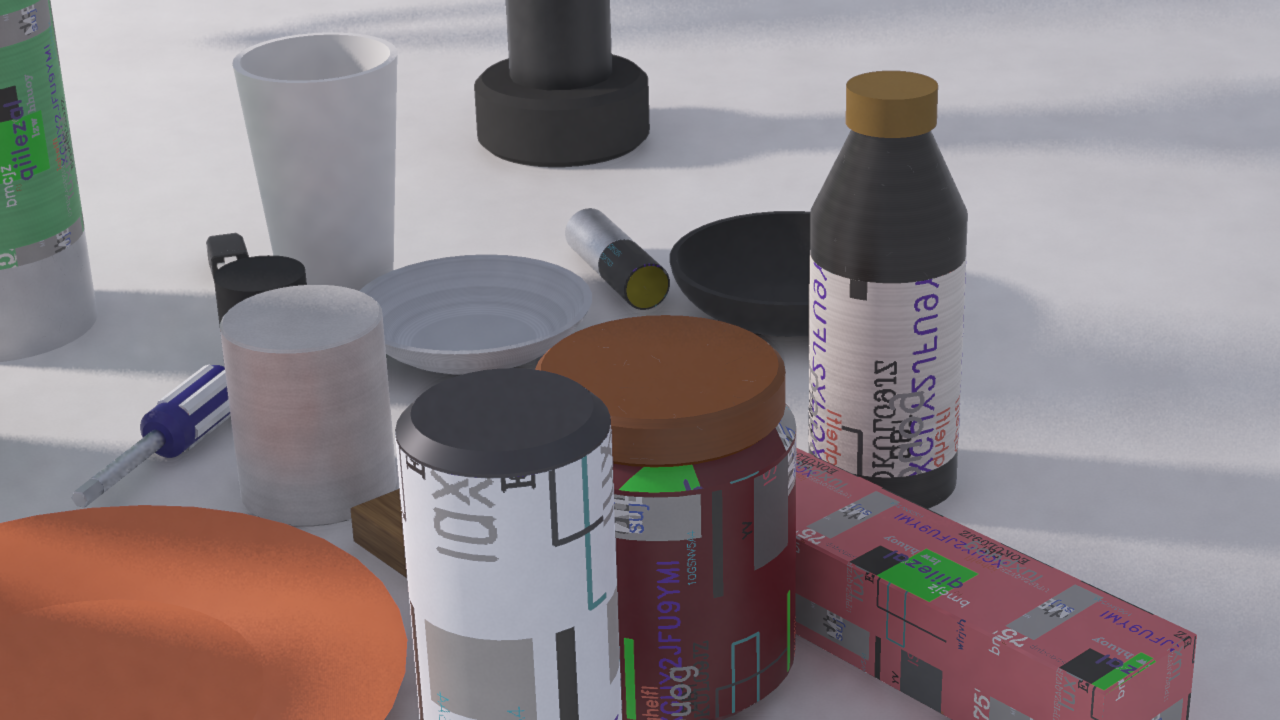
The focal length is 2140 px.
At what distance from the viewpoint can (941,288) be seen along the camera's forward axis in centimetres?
70.8

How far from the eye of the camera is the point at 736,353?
621mm

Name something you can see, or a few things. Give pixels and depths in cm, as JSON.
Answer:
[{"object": "jar", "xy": [695, 509], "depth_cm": 59.2}, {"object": "box", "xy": [972, 614], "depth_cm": 61.5}]

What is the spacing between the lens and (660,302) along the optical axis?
2.955 ft

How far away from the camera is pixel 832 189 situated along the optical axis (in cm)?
70.7

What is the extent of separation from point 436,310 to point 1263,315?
341 millimetres

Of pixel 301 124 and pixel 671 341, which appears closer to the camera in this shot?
pixel 671 341

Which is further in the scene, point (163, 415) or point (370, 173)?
point (370, 173)

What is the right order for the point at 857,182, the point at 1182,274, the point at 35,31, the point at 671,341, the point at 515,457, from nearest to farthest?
the point at 515,457 → the point at 671,341 → the point at 857,182 → the point at 35,31 → the point at 1182,274

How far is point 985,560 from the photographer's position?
0.642m

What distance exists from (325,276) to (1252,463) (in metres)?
0.377

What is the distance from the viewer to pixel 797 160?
3.464 ft

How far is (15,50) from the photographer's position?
0.828 meters

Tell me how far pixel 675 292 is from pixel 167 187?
11.18 inches

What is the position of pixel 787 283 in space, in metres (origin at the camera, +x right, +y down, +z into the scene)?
(0.063, -0.033, 0.911)

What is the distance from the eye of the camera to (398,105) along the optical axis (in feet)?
3.765

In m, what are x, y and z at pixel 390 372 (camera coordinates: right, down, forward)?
(-0.099, 0.005, 0.852)

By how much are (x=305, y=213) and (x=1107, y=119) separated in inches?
17.44
